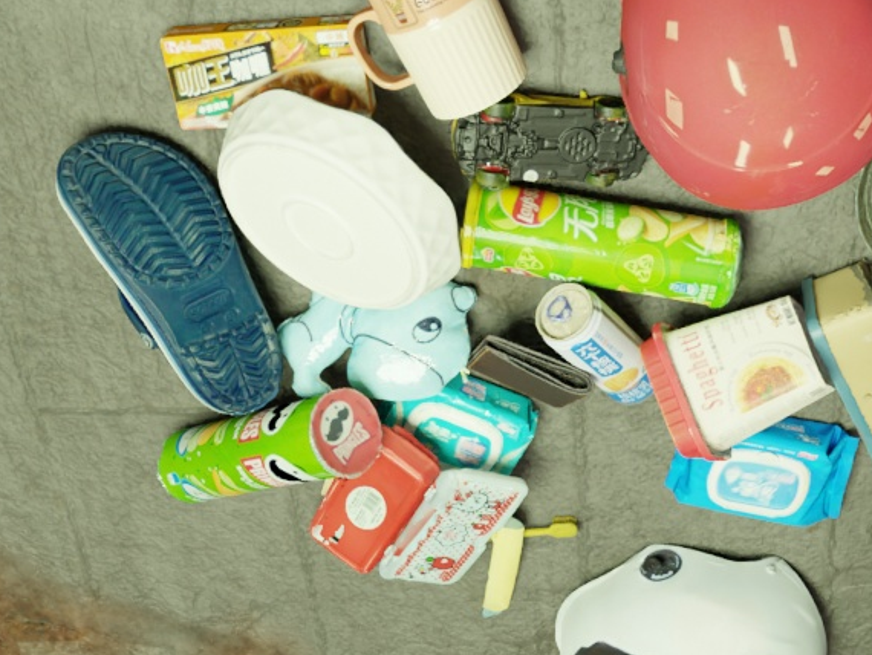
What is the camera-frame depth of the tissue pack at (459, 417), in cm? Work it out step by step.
Opposite edges: (379, 403), (523, 456)
Real span across the view ≈ 13.4 cm
Span in the image = √((523 − 379)² + (456 − 403)²) = 153 px
Focal length ≈ 1400 px
Distance from the camera = focal length × real span ÷ span in the image = 1400 × 13.4 ÷ 153 = 122.6 cm
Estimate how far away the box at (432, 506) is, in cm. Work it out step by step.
Opposite edges: (329, 484), (485, 548)
Real span across the view ≈ 14.9 cm
Span in the image = √((485 − 329)² + (548 − 484)²) = 169 px
Distance from the camera = focal length × real span ÷ span in the image = 1400 × 14.9 ÷ 169 = 123.4 cm
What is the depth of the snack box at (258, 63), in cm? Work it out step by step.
Opposite edges: (169, 79), (362, 65)
Real span across the view ≈ 14.7 cm
Span in the image = √((362 − 169)² + (79 − 65)²) = 194 px
Distance from the camera = focal length × real span ÷ span in the image = 1400 × 14.7 ÷ 194 = 106.1 cm
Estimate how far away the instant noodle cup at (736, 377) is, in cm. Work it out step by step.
Opposite edges: (658, 404), (809, 339)
Real span across the view ≈ 13.0 cm
Span in the image = √((809 − 658)² + (404 − 339)²) = 164 px
Distance from the camera = focal length × real span ÷ span in the image = 1400 × 13.0 ÷ 164 = 111.0 cm
